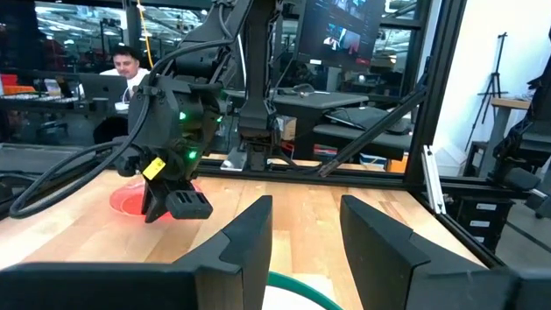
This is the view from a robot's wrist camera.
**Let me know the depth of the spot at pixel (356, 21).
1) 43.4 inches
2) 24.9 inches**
1) 43.4 inches

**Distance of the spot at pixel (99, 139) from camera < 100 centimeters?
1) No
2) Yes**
1) No

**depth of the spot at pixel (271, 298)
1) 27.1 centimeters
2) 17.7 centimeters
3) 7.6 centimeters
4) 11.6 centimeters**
1) 27.1 centimeters

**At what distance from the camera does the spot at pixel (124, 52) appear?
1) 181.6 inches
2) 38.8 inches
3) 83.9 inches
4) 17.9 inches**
3) 83.9 inches

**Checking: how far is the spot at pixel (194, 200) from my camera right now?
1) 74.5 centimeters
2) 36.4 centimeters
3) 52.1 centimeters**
2) 36.4 centimeters

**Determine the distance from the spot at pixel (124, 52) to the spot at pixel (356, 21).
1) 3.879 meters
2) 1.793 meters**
2) 1.793 meters

